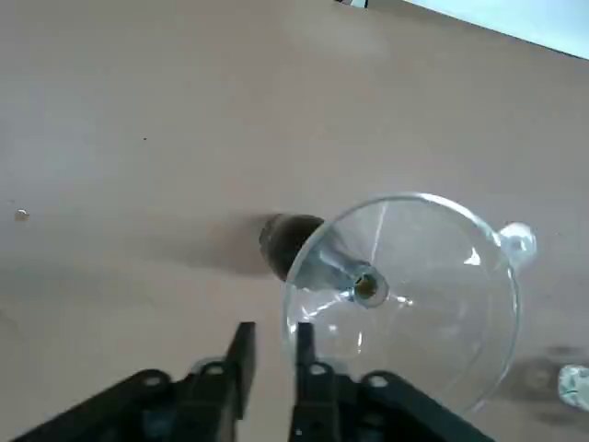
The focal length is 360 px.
1. what is distance of the funnel located at (406, 296) to the camera
Report lengths in inches.
9.8 in
2. In the actual world, the funnel located at (406, 296) is how far from the point at (366, 124), in inches?
14.1 in
3. Kindly provide the distance between the point at (119, 235) and the point at (541, 197). Report lengths in inches.
26.6 in
4. So how far away from us is the point at (541, 197) in this picture, in inches?
23.8 in
5. Tell me the distance from the viewpoint to the point at (340, 184). Report lengths in inches.
21.3 in
